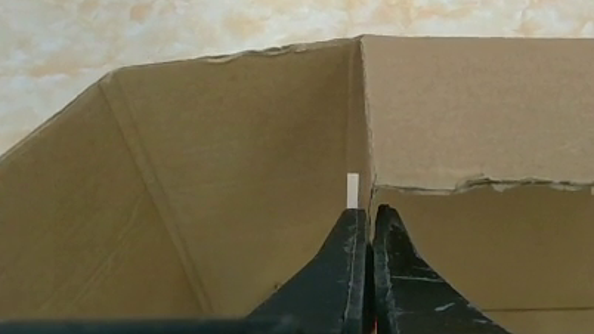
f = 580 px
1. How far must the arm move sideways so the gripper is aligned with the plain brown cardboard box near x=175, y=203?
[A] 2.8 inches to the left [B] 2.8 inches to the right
[A] 2.8 inches to the left
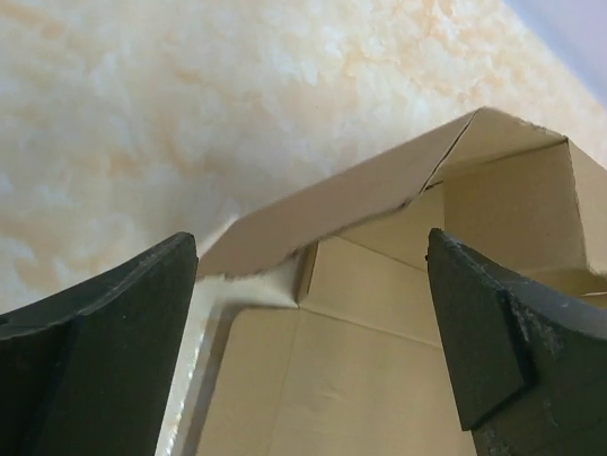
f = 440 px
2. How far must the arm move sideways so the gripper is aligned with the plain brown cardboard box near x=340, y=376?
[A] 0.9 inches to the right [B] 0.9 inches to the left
[A] 0.9 inches to the right
